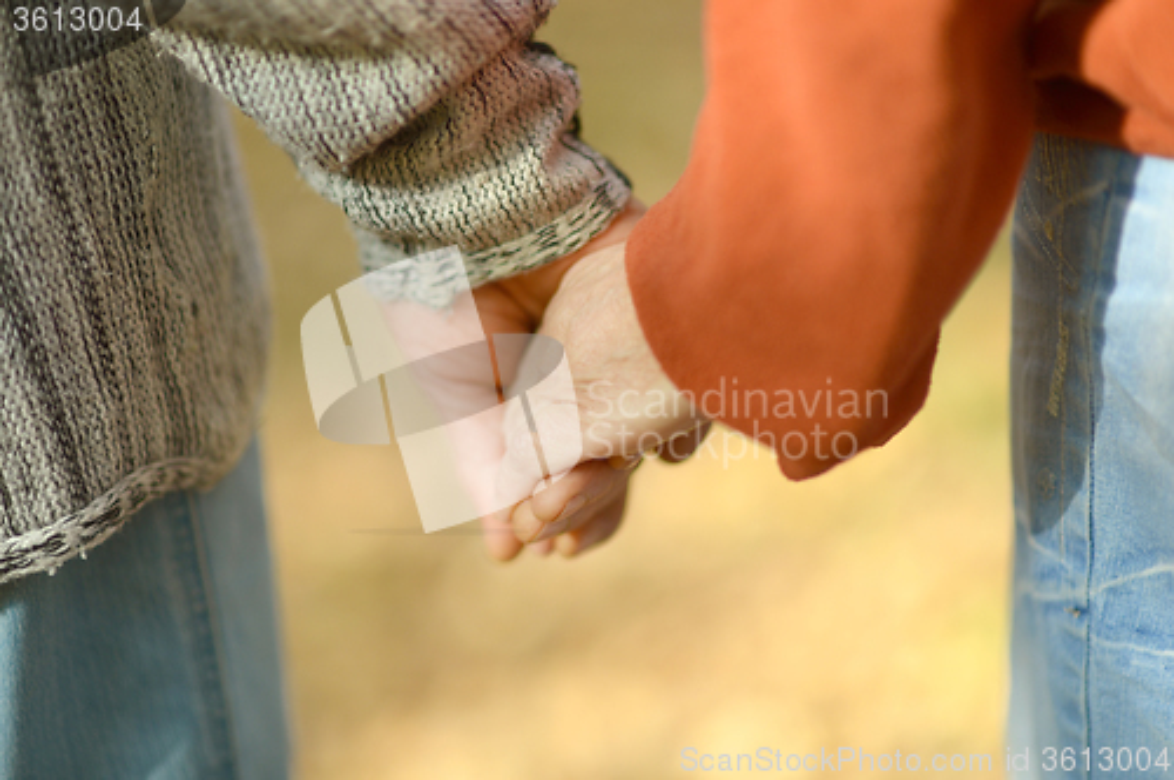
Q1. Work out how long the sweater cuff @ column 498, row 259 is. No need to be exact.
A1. Approx. 4 in

